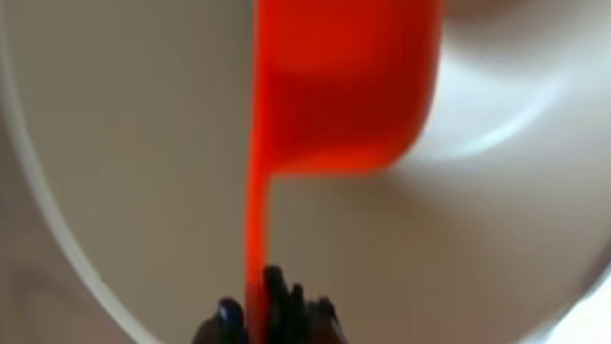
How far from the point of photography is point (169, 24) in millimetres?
213

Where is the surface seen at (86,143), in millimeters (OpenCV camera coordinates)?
(-57, -7, 196)

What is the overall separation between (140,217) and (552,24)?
0.106 m

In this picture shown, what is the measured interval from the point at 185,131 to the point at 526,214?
93 mm

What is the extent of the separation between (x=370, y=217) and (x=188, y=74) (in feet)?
0.216

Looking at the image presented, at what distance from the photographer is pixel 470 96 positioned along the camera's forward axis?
0.180 m

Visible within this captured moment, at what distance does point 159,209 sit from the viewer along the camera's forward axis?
0.193 m

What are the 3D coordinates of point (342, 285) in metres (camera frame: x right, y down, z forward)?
(0.008, 0.025, 0.175)

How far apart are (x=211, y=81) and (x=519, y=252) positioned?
0.099 meters

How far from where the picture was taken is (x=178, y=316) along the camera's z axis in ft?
0.557

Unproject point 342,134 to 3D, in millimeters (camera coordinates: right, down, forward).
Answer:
(5, -5, 107)

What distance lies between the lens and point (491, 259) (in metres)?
0.161

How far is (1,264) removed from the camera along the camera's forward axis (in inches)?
17.27

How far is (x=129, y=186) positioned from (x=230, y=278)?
0.038 metres

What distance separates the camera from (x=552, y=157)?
16.4 cm

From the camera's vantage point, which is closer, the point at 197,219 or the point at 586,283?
the point at 586,283

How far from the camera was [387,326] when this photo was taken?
158 millimetres

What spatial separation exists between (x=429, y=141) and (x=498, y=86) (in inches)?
0.87

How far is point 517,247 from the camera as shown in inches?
6.22
